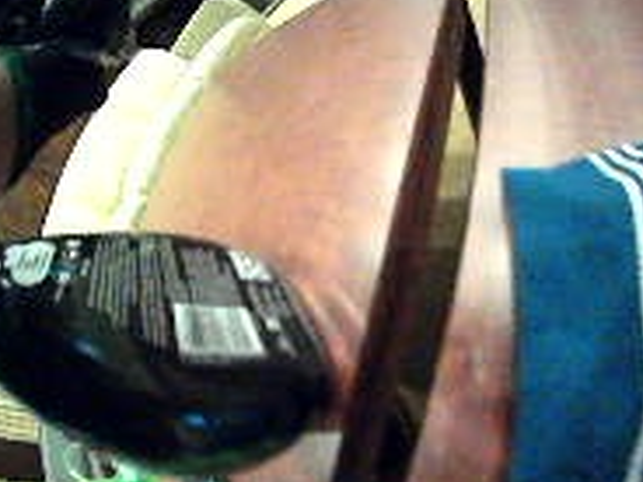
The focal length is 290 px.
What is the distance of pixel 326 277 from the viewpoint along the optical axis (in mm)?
136

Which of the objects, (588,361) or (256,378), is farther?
(256,378)

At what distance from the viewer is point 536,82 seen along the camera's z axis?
0.103 meters

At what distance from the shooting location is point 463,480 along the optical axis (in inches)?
2.59

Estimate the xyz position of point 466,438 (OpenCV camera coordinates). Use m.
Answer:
(0.048, 0.066, 0.072)

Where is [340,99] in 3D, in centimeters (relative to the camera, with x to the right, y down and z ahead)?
(1.1, -9.8, 18.4)

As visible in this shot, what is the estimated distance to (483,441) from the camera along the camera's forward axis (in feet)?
0.223

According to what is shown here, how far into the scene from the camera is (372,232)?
0.128 metres

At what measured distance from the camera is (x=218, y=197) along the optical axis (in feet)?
0.815

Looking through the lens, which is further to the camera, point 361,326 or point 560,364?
point 361,326

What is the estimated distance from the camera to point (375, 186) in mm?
136

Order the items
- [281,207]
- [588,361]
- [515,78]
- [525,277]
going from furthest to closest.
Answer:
[281,207]
[515,78]
[525,277]
[588,361]

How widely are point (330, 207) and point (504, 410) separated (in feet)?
0.401

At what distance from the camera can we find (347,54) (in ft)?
0.685

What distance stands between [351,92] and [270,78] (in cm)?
15.8

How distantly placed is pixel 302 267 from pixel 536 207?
110 mm

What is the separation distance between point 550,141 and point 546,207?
44 mm

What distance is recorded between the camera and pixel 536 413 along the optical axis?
5.3 cm

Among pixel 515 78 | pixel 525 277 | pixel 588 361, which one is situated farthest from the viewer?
pixel 515 78

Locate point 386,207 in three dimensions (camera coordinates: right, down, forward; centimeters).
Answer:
(2.9, -1.5, 12.8)

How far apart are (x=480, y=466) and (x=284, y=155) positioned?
8.10 inches

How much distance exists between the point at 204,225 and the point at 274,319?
0.547 feet

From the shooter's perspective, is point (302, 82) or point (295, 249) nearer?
point (295, 249)
